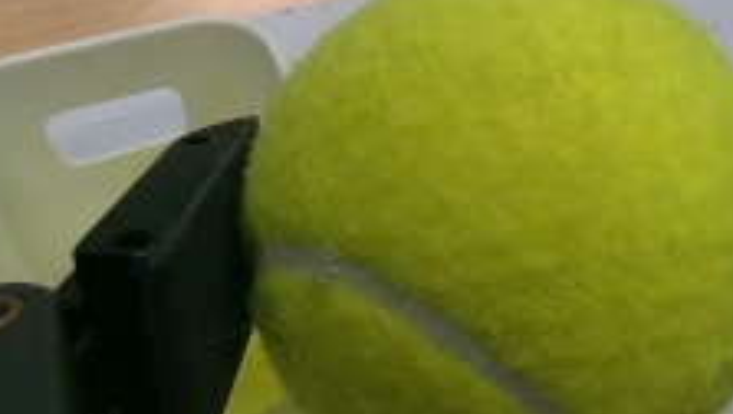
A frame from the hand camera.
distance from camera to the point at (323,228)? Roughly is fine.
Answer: Around 8 cm
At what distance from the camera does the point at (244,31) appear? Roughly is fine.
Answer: Around 22 cm
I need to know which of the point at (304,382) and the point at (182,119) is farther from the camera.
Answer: The point at (182,119)
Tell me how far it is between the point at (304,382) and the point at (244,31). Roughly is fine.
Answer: Around 15 cm
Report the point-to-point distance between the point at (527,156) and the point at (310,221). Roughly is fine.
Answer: Around 3 cm
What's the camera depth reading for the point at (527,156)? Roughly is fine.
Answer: Around 7 cm
